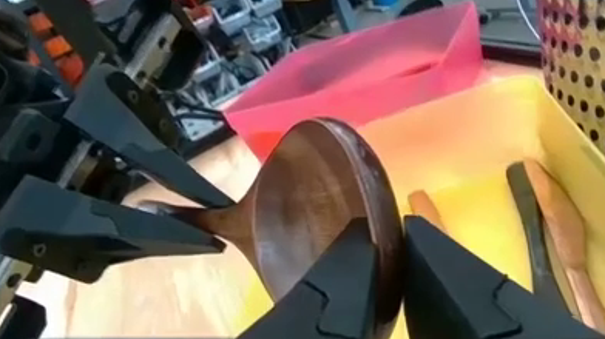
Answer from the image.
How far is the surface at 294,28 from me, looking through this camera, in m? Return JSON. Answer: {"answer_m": 2.29}
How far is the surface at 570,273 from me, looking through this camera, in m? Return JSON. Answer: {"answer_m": 0.26}
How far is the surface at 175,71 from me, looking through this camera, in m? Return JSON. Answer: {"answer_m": 0.25}
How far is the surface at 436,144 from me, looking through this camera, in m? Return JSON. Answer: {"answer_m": 0.37}
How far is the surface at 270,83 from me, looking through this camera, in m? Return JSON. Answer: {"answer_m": 0.64}
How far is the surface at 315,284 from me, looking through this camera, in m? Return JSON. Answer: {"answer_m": 0.07}
